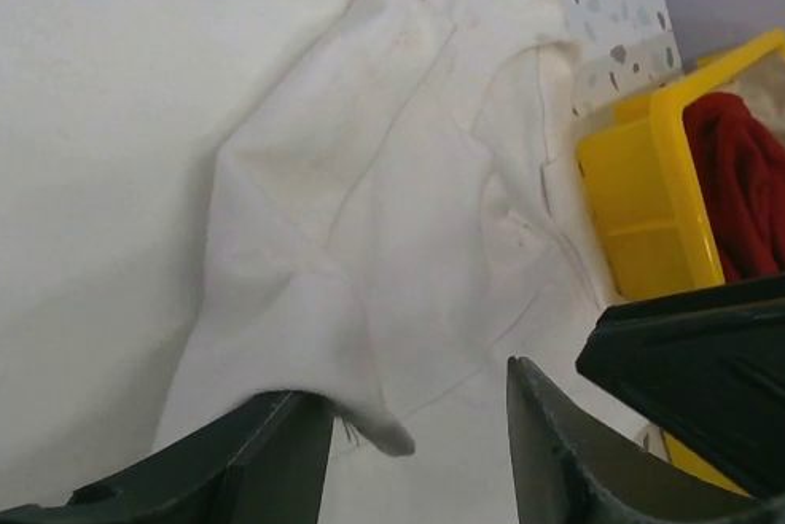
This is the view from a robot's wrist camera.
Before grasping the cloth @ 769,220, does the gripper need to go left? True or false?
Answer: False.
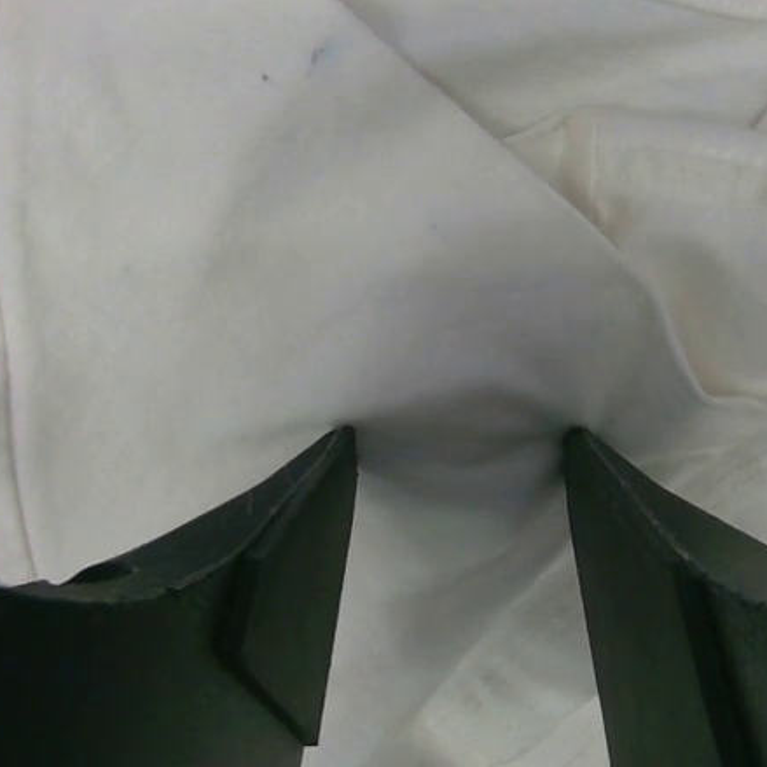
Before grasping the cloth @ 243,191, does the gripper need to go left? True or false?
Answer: True.
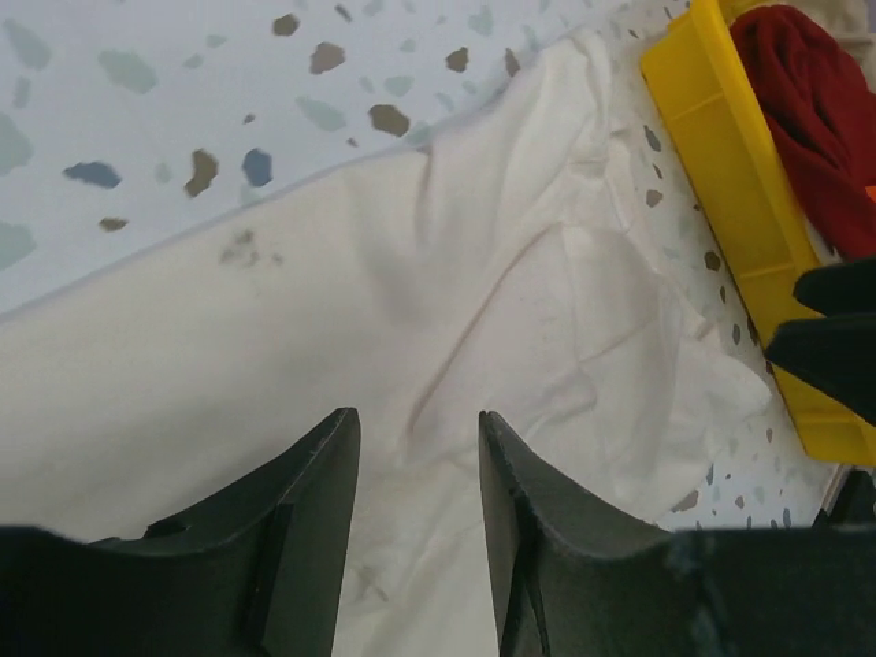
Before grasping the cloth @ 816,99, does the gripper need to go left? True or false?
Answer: False.
